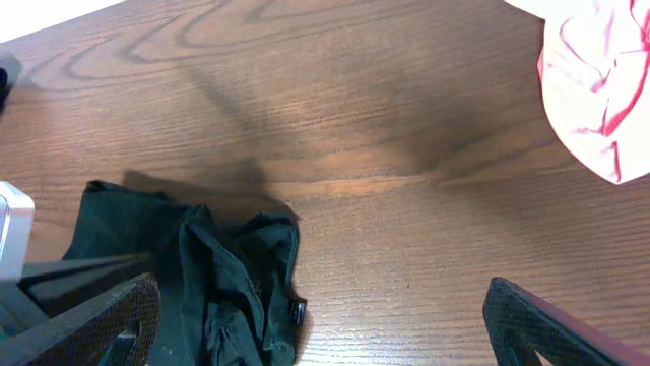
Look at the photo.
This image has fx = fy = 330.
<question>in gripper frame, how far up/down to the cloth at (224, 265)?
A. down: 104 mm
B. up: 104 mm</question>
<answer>A</answer>
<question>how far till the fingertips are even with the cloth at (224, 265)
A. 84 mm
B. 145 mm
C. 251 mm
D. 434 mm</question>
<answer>B</answer>
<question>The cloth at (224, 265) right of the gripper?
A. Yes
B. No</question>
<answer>B</answer>
